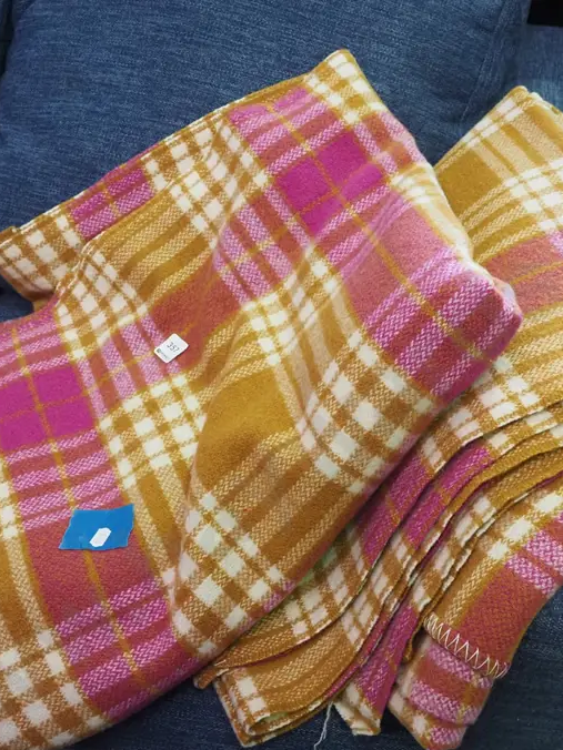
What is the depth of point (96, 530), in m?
0.921
